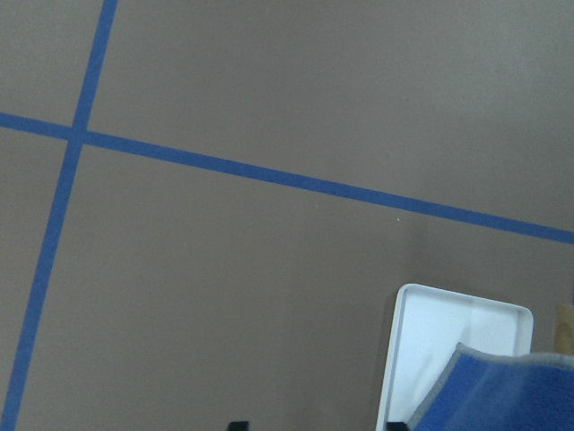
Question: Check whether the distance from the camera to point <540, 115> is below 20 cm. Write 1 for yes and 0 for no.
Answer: 0

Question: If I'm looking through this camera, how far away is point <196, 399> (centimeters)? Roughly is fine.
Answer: 28 cm

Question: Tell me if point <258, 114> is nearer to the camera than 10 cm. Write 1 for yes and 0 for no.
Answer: 0

